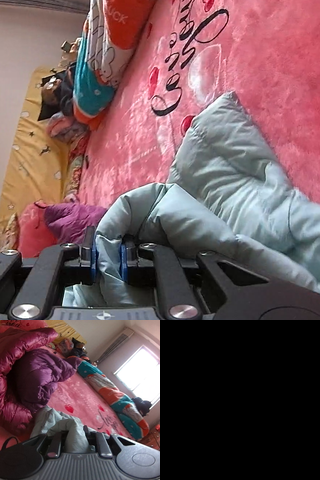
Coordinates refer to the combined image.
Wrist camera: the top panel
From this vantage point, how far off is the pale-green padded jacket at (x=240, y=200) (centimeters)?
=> 19.6 centimeters.
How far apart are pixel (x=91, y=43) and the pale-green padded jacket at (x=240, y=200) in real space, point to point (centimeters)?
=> 99.3 centimeters.
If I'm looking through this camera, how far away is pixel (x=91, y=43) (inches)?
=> 38.9 inches.
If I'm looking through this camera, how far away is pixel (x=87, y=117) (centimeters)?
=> 123.9 centimeters.
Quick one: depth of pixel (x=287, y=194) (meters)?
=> 0.155 meters.
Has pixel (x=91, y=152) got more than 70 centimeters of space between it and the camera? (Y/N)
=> Y.
